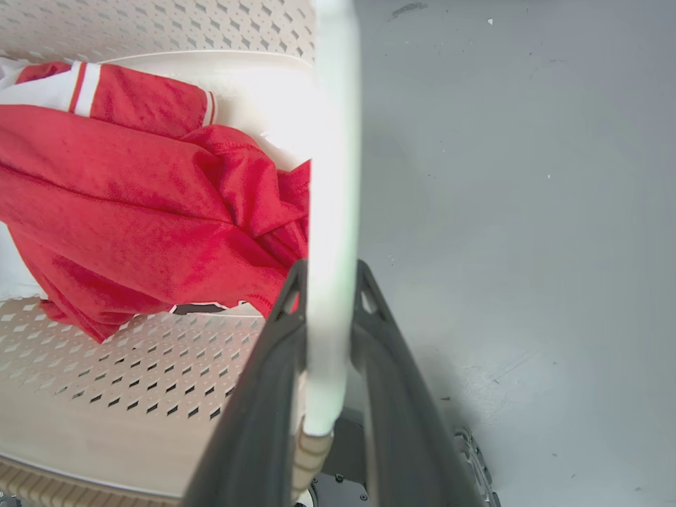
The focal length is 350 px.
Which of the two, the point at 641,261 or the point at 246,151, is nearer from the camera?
the point at 246,151

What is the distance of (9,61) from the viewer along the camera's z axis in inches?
8.33

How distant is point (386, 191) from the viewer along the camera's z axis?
47.0 cm

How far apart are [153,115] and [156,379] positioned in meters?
0.164

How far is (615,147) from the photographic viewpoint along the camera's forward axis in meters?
0.407

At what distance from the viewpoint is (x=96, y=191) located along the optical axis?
0.191m

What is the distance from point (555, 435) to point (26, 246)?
1.972ft

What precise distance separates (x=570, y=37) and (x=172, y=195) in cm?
46.9

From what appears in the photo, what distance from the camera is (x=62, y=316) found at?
8.85 inches

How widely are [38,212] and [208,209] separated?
93 millimetres

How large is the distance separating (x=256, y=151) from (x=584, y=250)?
0.414 metres

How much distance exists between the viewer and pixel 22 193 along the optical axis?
18.4 centimetres

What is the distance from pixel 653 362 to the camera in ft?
1.417

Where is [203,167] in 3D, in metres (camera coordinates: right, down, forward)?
(-0.082, -0.053, 0.208)

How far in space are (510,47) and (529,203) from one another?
0.187 meters

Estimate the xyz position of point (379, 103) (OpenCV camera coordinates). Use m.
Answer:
(0.053, -0.195, 0.452)

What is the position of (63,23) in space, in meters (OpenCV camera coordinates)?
(-0.171, -0.143, 0.201)

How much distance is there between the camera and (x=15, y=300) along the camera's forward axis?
0.227 meters

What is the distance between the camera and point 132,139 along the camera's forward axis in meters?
0.193

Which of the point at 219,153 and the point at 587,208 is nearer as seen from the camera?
the point at 219,153

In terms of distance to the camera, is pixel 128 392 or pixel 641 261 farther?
pixel 641 261
